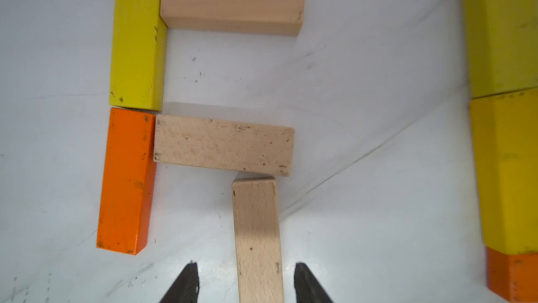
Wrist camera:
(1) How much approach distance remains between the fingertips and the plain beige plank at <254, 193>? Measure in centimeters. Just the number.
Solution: 4.3
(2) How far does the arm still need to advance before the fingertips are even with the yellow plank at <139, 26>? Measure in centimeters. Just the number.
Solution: 8.2
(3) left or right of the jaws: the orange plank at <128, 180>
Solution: left
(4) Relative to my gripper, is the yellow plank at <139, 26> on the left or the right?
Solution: left
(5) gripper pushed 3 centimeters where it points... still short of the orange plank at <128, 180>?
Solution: Yes.
